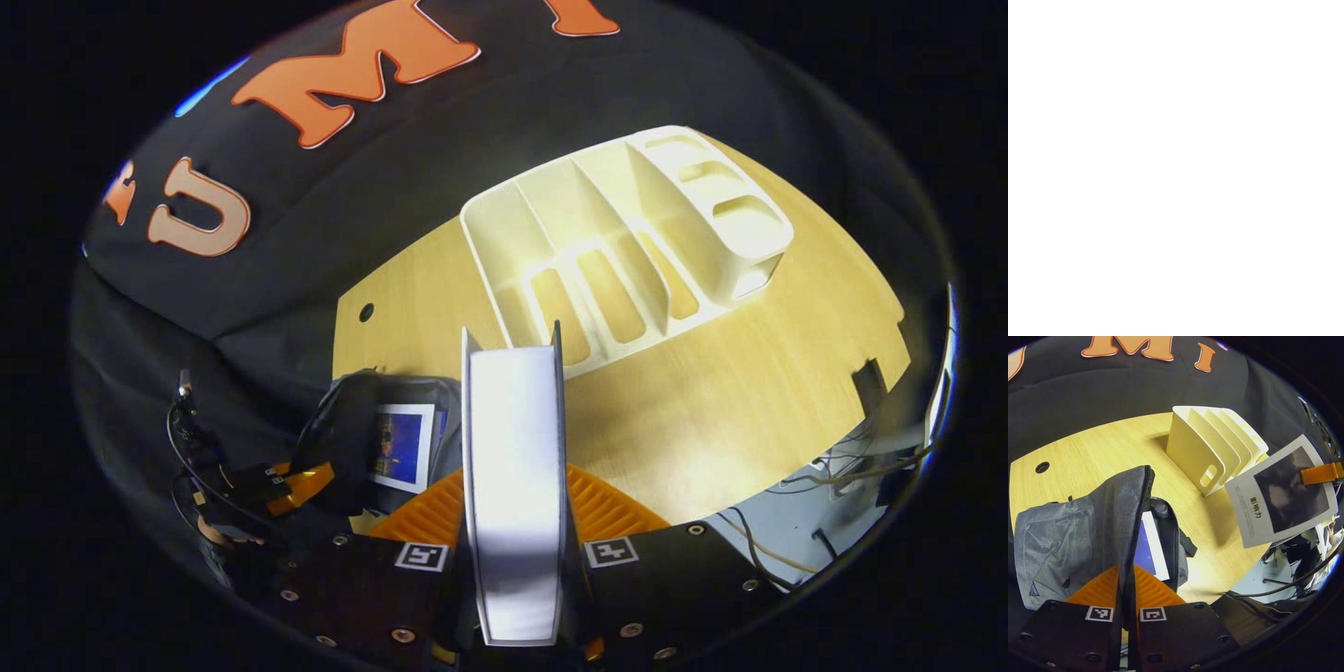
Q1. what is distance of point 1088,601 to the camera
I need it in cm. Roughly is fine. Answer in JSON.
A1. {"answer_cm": 6}

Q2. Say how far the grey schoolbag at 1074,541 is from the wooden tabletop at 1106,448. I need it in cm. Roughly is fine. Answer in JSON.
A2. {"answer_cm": 36}

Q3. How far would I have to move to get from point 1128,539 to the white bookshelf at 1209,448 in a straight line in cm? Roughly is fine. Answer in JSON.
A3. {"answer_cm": 30}

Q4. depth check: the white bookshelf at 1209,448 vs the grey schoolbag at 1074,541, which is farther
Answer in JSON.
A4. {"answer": "white bookshelf"}

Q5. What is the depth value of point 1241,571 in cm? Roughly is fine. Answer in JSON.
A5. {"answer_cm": 37}

